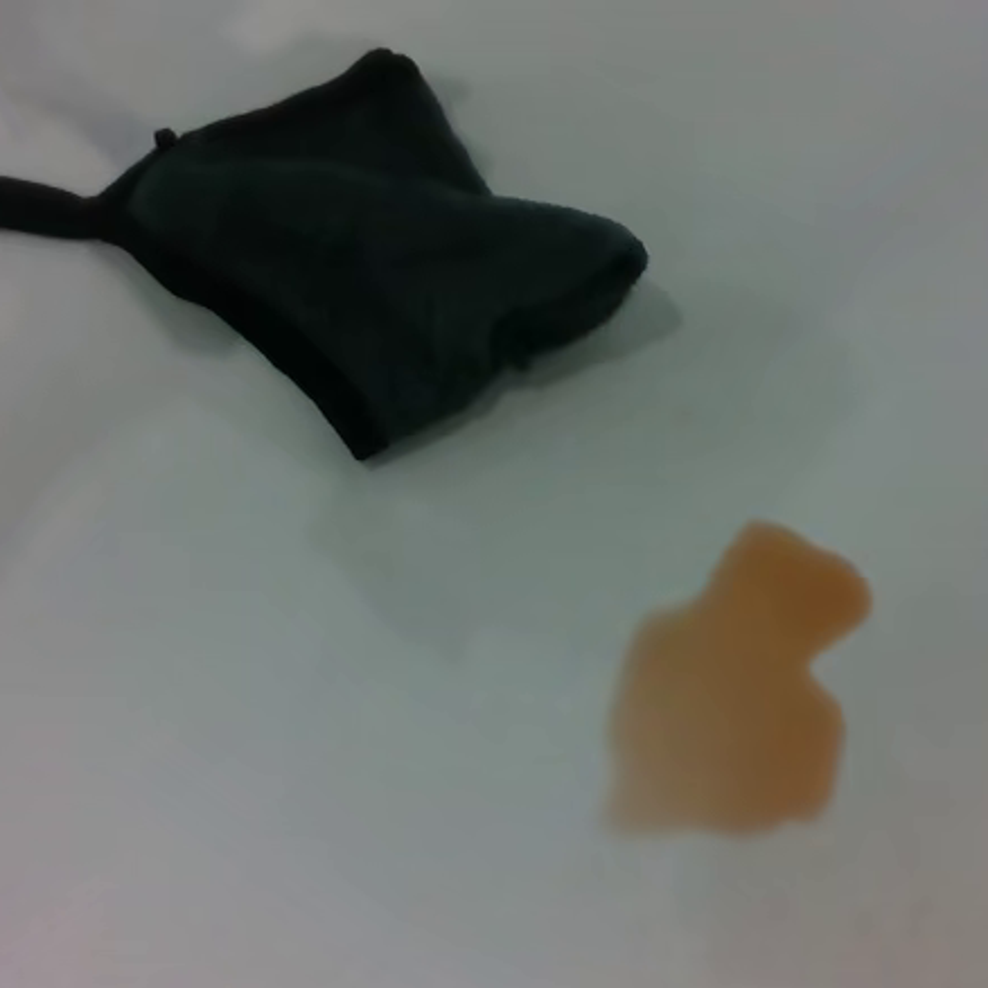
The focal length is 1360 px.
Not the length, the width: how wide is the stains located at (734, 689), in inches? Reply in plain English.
A grasp on the stains located at (734, 689) requires a jaw opening of about 1.8 inches.
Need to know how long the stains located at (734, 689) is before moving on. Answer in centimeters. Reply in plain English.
End to end, the stains located at (734, 689) spans about 7.0 centimeters.
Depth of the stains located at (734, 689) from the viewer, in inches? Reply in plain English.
In this image, the depth of the stains located at (734, 689) is roughly 11.3 inches.
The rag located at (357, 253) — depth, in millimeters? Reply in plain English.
Relative to the camera, the rag located at (357, 253) sits at a depth of 321 millimeters.
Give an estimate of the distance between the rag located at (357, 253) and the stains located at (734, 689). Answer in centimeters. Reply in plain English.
The direct distance between the rag located at (357, 253) and the stains located at (734, 689) works out to 13.4 centimeters.
